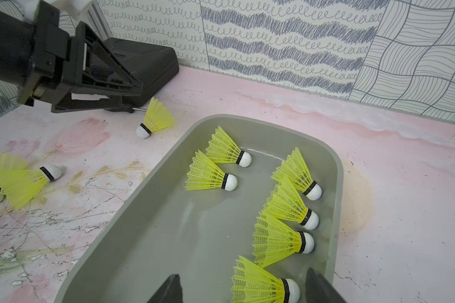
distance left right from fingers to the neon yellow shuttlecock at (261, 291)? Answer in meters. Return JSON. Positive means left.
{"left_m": -0.019}
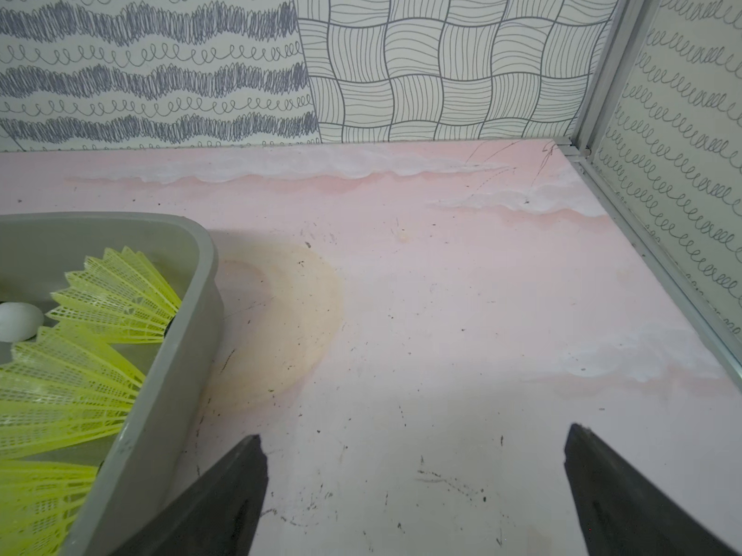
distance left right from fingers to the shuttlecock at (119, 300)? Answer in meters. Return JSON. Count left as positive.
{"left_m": 0.182}
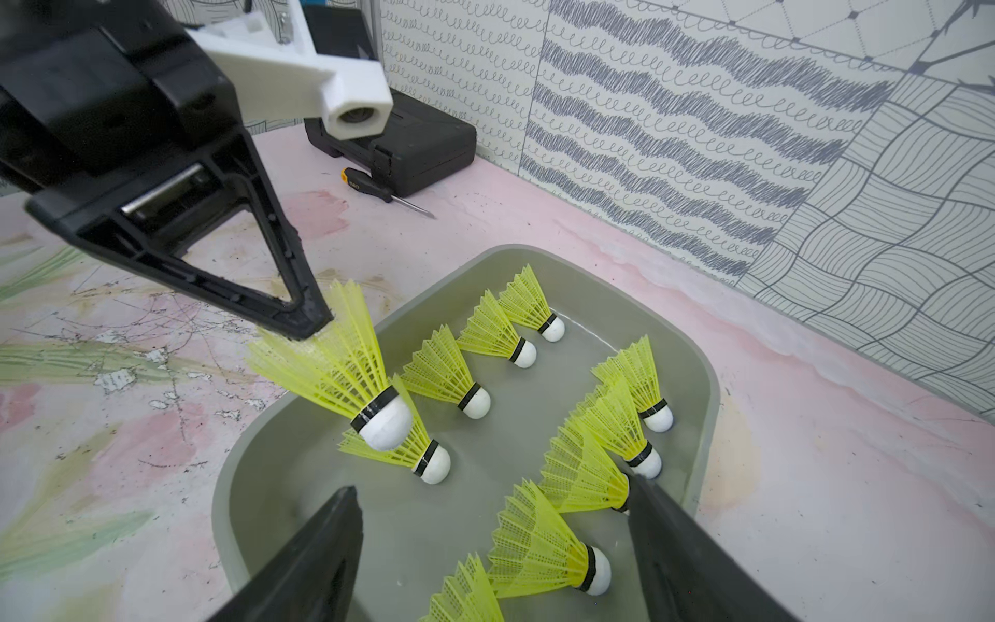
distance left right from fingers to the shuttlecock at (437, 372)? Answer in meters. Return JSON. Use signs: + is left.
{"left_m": 0.049}
